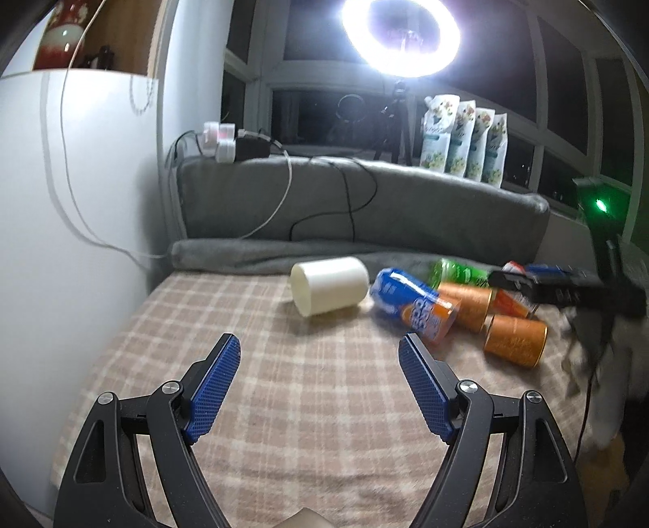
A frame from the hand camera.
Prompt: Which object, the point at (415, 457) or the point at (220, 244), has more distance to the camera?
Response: The point at (220, 244).

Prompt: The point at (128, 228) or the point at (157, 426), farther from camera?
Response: It's the point at (128, 228).

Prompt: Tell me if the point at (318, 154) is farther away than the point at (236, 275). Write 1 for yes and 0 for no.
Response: 1

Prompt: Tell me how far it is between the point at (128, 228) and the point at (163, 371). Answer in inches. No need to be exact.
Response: It's about 11 in.

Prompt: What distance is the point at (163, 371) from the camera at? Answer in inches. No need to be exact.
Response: Its depth is about 9 in.

